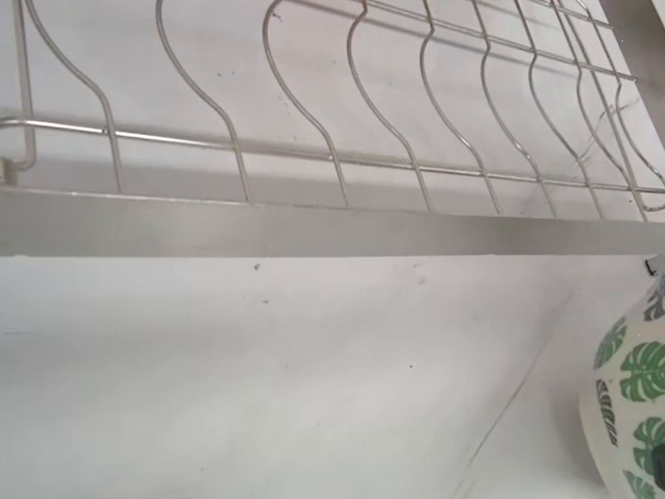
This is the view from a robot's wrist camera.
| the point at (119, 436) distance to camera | 18.1 cm. |
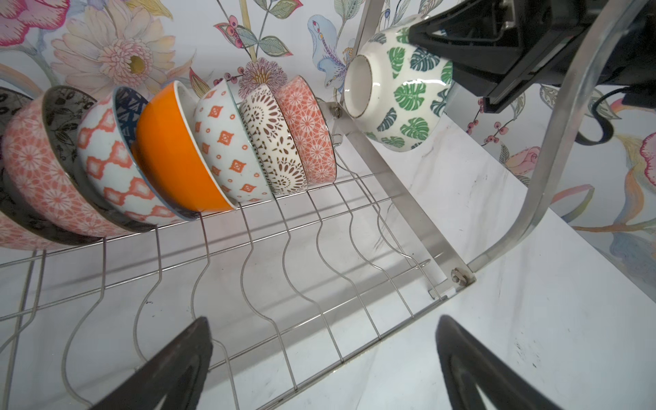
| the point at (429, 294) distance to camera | 27.0 cm. |
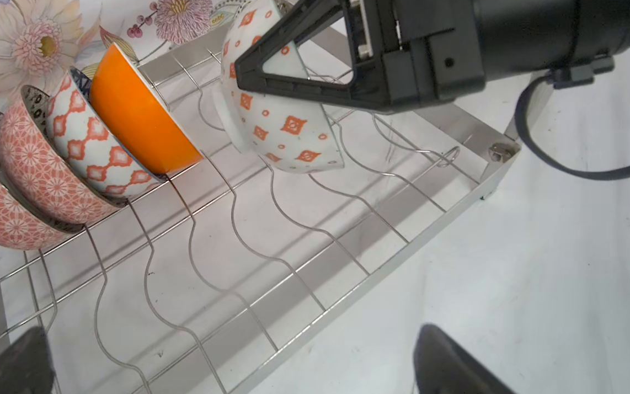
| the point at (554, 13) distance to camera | 12.8 cm. |
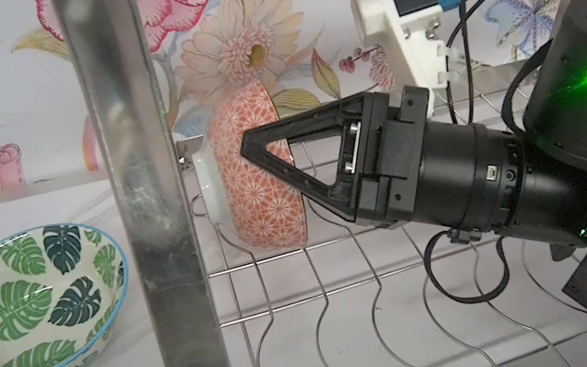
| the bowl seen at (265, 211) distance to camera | 30.3 cm. |
